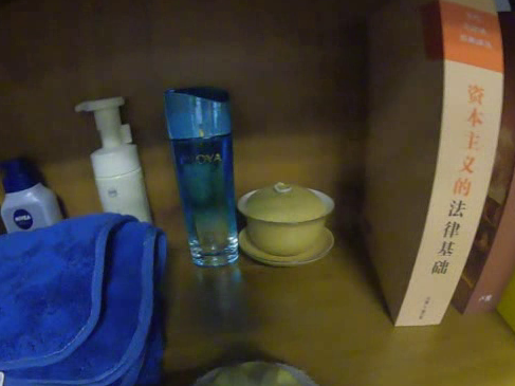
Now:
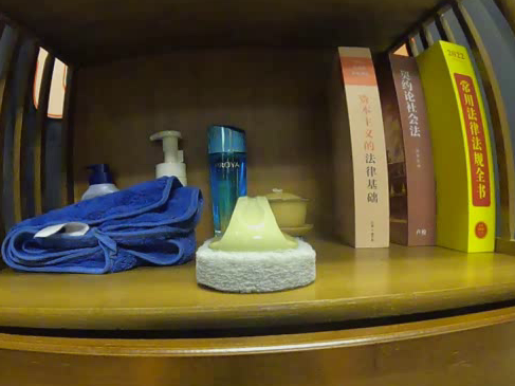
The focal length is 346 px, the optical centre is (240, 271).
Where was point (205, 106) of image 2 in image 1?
[162, 46]
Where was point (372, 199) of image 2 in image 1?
[440, 269]
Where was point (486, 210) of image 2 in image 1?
out of view
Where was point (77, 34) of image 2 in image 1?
out of view
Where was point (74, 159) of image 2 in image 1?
out of view
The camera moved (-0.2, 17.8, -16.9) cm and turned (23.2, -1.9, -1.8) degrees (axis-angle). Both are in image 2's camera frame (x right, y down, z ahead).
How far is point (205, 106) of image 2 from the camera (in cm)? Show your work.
Same point in image 1: (162, 46)
Lens distortion: too large to triangulate
Depth ≈ 50.3 cm
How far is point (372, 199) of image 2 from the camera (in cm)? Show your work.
Same point in image 1: (440, 269)
Lens distortion: too large to triangulate
Depth ≈ 36.1 cm
